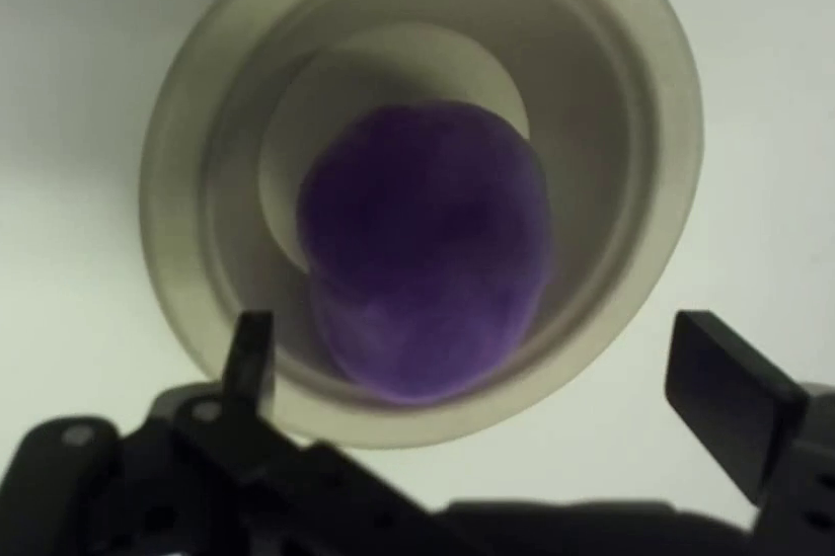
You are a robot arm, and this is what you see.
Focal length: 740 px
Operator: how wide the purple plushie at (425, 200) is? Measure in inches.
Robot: 2.4 in.
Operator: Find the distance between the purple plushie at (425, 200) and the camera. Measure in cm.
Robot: 17.3 cm.
